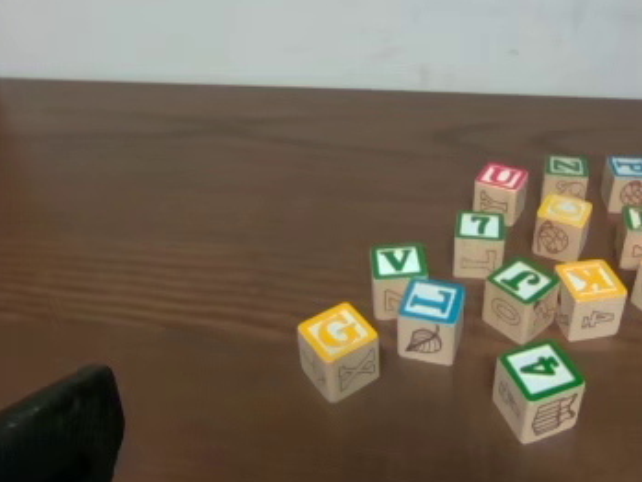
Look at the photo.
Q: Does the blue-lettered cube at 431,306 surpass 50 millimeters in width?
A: nope
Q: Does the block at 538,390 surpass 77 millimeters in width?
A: nope
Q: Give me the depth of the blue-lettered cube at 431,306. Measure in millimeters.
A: 305 millimeters
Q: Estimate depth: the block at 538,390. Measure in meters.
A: 0.261 meters
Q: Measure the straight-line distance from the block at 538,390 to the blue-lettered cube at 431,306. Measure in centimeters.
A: 6.9 centimeters
